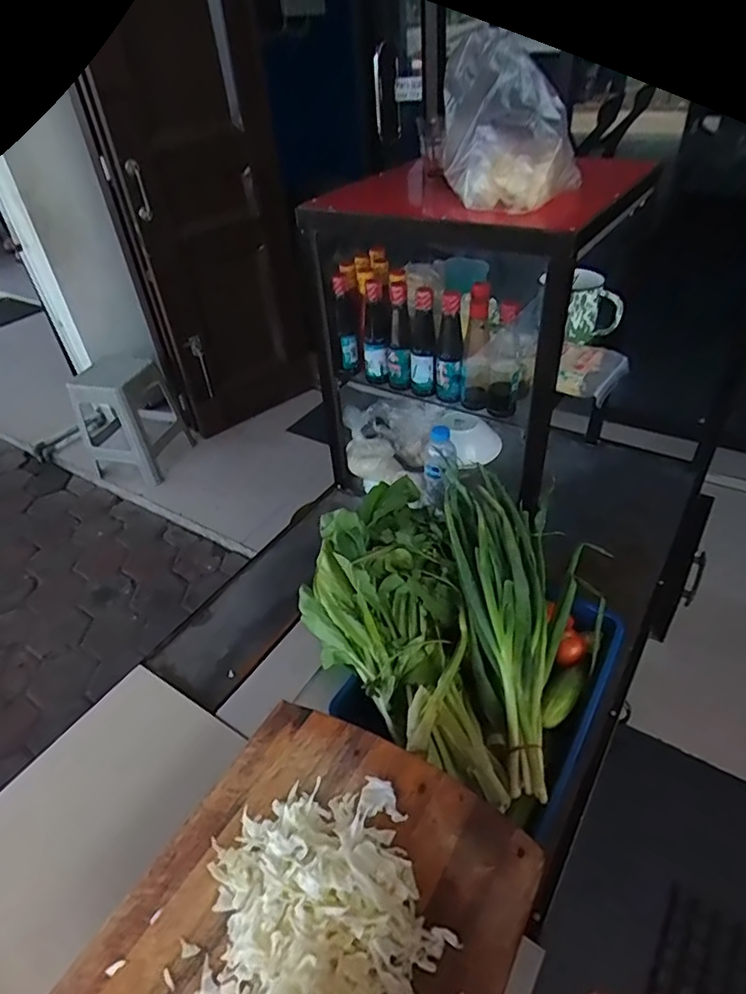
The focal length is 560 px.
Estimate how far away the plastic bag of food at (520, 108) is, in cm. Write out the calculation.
Edge pixels: (506, 30), (508, 213)
Actual span ≈ 20.6 cm
Apparent span = √((508 − 506)² + (213 − 30)²) = 183 px
Depth = focal length × actual span / apparent span = 560 × 20.6 / 183 = 63.0 cm
